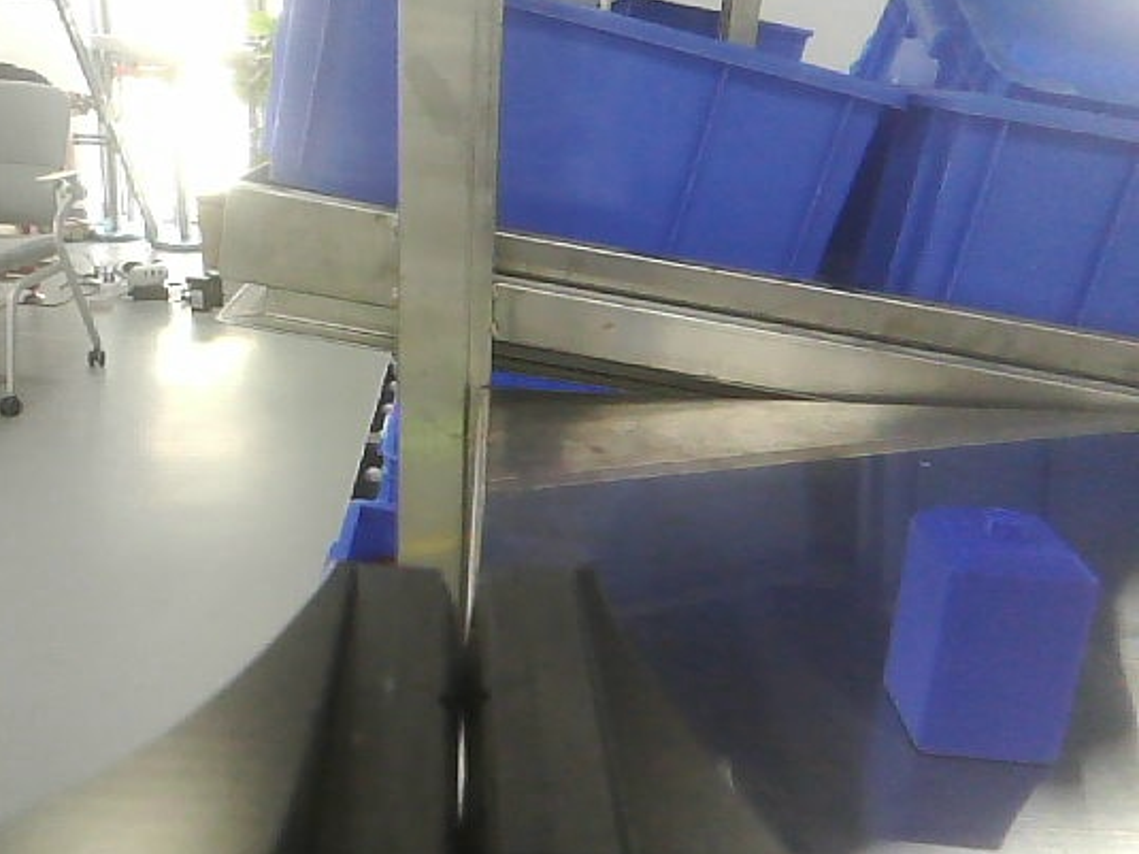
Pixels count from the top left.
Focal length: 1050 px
Operator: Measure the small blue bin at (999, 595) for me, longest side. Answer in a sentence.
Robot: The object referred to as the small blue bin at (999, 595) is roughly 8.1 centimeters long.
